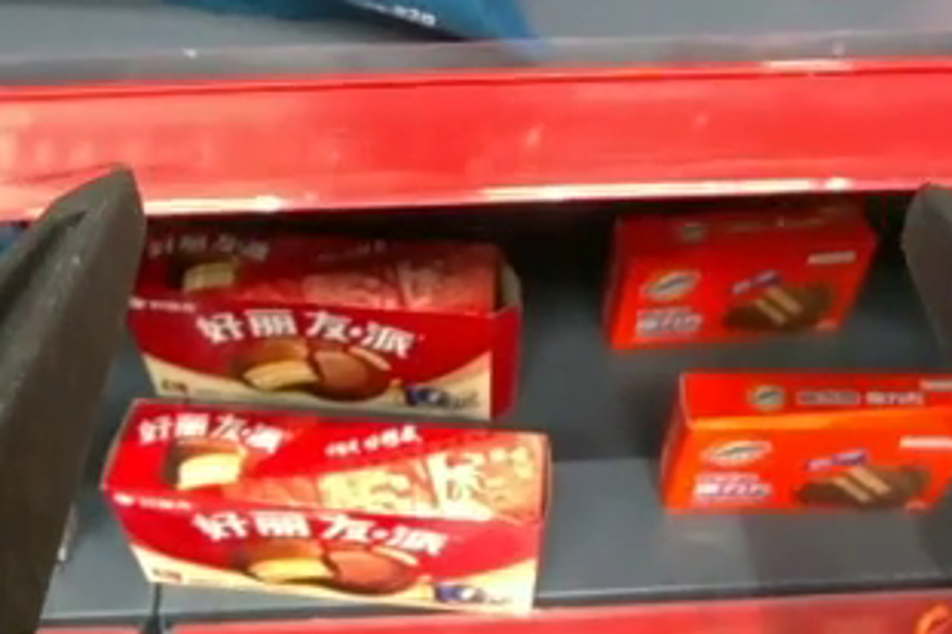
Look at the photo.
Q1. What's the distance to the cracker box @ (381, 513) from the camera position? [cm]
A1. 50.7 cm

